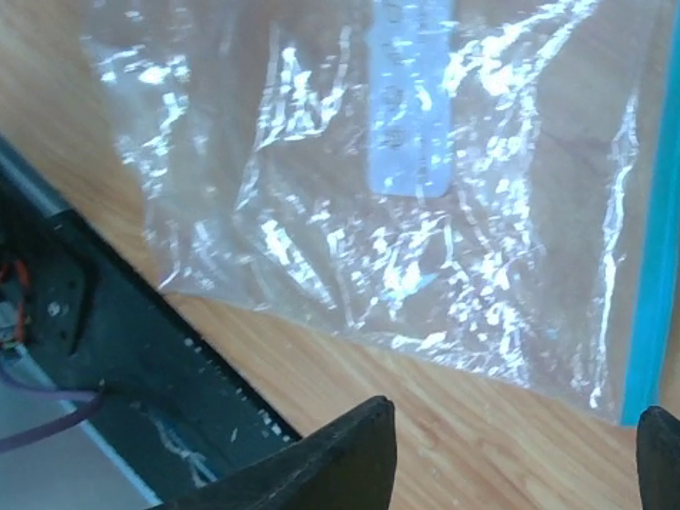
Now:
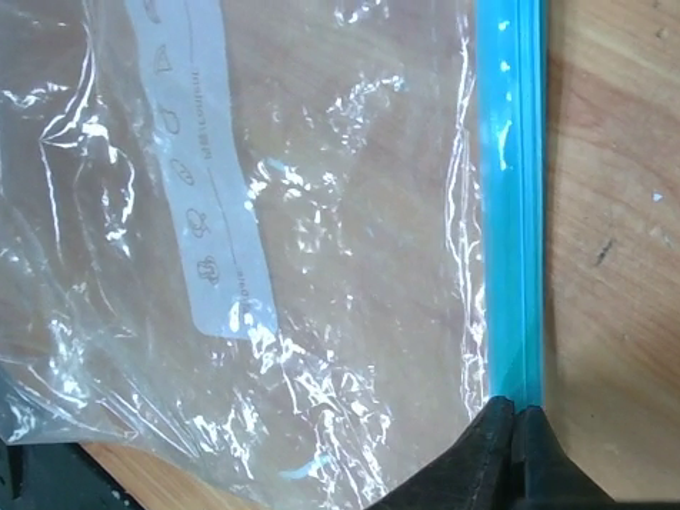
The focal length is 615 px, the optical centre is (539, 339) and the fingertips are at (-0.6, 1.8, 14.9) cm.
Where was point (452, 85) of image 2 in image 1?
out of view
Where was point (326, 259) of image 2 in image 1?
[505, 125]
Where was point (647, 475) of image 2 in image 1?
out of view
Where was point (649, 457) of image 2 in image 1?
out of view
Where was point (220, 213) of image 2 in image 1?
[418, 88]
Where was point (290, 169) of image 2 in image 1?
[494, 50]
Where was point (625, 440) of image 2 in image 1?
out of view
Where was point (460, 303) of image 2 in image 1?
[613, 142]
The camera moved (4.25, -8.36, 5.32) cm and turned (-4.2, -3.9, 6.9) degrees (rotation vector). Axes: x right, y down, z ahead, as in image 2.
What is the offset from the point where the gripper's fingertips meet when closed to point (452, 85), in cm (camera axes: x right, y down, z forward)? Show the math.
Same point in image 1: out of view, so can't triangulate
Depth by eye ≈ 14.2 cm
Right of the camera = (x − centre x) × depth ÷ focal length = (452 − 539) × 14.2 ÷ 615 = -2.0 cm
Down from the camera = (y − centre y) × depth ÷ focal length = (85 − 339) × 14.2 ÷ 615 = -5.9 cm
Offset = (right, down, depth) − fingertips = (-2.0, -5.9, 14.2) − (-0.6, 1.8, 14.9) = (-1.4, -7.7, -0.7) cm
Between the fingers? no
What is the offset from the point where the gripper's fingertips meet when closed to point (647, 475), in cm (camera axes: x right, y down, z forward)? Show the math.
Same point in image 1: out of view, so can't triangulate
Depth by eye ≈ 14.9 cm
Right of the camera = (x − centre x) × depth ÷ focal length = (647 − 539) × 14.9 ÷ 615 = 2.6 cm
Down from the camera = (y − centre y) × depth ÷ focal length = (475 − 339) × 14.9 ÷ 615 = 3.3 cm
Offset = (right, down, depth) − fingertips = (2.6, 3.3, 14.9) − (-0.6, 1.8, 14.9) = (3.2, 1.5, 0.0) cm
Between the fingers? maybe
